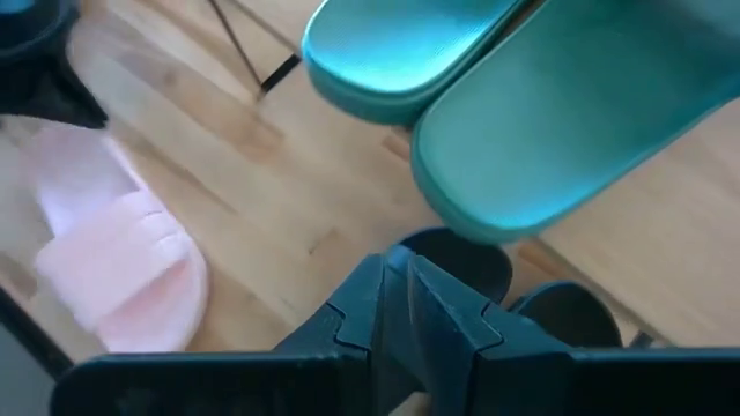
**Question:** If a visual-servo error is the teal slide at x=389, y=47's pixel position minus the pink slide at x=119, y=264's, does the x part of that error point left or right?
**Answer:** Right

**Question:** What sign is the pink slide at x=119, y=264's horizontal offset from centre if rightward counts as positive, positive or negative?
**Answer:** Negative

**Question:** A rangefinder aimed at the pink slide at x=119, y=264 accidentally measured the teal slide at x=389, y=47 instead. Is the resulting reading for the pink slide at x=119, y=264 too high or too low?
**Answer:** Too low

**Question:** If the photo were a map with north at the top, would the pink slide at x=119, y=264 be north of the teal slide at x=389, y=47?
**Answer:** No

